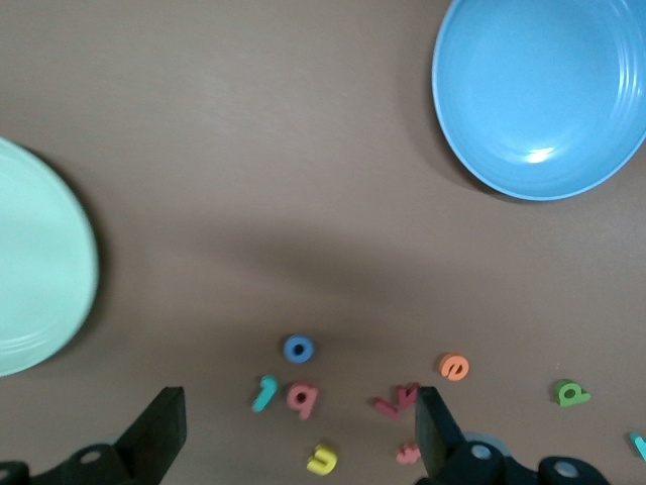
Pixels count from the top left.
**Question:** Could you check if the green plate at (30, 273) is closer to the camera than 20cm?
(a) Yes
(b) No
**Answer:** b

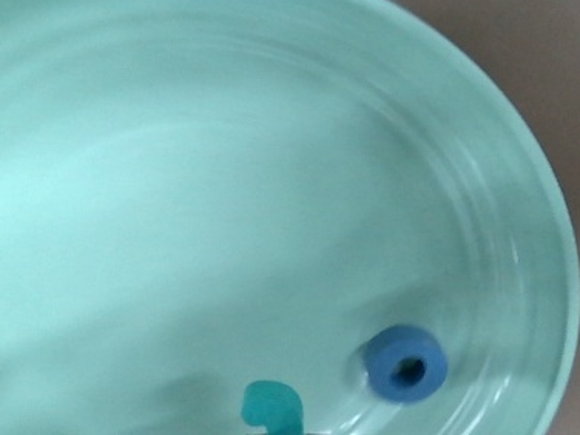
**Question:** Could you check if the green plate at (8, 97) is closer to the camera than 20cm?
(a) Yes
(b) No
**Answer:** a

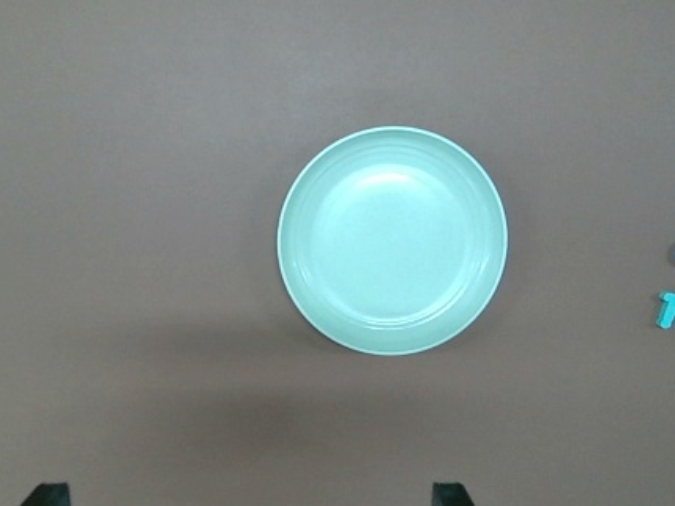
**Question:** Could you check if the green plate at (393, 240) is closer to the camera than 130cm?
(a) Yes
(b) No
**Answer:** a

